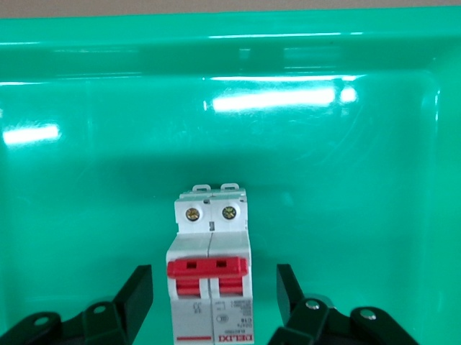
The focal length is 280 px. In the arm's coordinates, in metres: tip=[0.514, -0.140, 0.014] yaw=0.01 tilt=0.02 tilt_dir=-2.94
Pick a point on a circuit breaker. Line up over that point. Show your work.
Circuit breaker: at (209, 277)
Going straight down, the gripper lands at: (213, 274)
Error right in the image ≈ 0.002 m
Error up in the image ≈ 0.020 m
Image right, in the arm's axes = (cos(yaw), sin(yaw)) = (cos(0.01), sin(0.01)) = (1.000, 0.010)
Image up, in the arm's axes = (-sin(yaw), cos(yaw)) = (-0.010, 1.000)
Move = error right × image right + error up × image up = 0.002 × (1.000, 0.010) + 0.020 × (-0.010, 1.000) = (0.002, 0.020) m
Goal = tip + move = (0.514, -0.140) + (0.002, 0.020) = (0.516, -0.120) m
Distance to move = √(0.002² + 0.020²) = 0.02010 m
Lined up to begin with (within 0.02 m)? 0.02010 ≥ 0.02, so no
